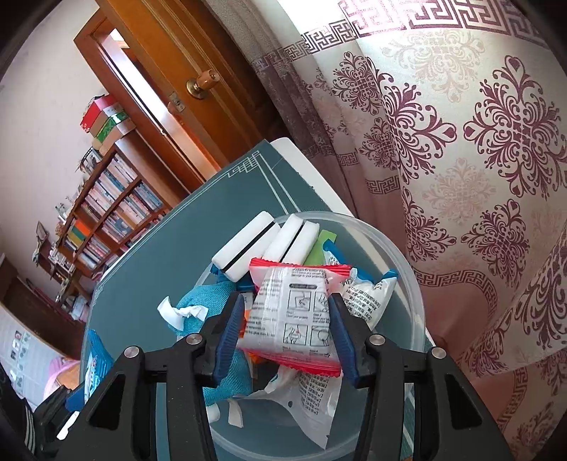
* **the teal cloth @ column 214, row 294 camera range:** 16.3 centimetres
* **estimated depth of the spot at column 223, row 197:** 39.8 centimetres
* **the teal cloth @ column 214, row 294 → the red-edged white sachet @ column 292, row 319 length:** 8.0 centimetres
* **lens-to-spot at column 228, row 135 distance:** 55.3 centimetres
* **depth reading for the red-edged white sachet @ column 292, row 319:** 11.0 centimetres
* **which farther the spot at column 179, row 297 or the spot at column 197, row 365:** the spot at column 179, row 297
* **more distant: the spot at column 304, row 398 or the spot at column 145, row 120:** the spot at column 145, row 120
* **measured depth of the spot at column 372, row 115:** 37.7 centimetres
